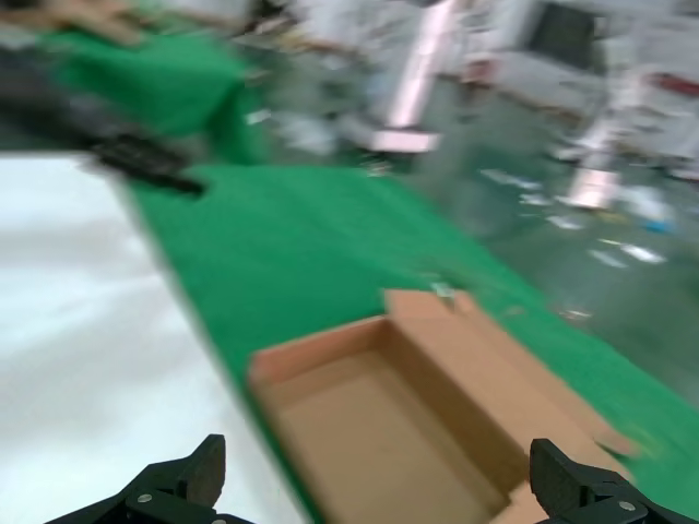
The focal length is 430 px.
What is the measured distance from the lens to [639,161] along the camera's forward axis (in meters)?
4.804

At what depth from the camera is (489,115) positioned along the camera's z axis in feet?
16.141

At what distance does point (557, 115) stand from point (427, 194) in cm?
286.8

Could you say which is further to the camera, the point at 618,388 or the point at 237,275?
the point at 618,388

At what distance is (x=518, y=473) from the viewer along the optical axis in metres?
0.407

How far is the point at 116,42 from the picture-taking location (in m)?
1.194

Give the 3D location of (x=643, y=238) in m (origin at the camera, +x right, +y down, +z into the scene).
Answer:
(2.177, -0.196, 3.159)

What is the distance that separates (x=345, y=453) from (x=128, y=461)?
0.184 meters

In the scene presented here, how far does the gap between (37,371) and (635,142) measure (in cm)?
580.9

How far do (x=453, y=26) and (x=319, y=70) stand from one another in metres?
2.192

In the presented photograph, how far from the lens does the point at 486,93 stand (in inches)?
196.44

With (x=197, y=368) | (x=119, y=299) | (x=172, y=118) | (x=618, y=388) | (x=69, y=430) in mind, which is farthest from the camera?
(x=172, y=118)

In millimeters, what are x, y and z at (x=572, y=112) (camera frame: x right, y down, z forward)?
(2365, -1627, 4541)

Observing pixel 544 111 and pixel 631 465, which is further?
pixel 544 111

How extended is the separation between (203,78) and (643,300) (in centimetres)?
249.9

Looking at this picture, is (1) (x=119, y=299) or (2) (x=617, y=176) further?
(2) (x=617, y=176)

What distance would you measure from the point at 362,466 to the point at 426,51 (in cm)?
275.3

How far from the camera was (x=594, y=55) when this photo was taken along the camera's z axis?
169.55 inches

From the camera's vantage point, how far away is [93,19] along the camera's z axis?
3.857 feet

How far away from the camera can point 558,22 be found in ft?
14.633

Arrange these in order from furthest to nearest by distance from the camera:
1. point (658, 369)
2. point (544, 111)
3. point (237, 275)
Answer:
point (544, 111), point (658, 369), point (237, 275)

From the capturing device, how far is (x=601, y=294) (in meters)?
2.312

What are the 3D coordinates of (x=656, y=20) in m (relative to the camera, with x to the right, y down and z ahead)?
(3.200, -2.569, 4.442)
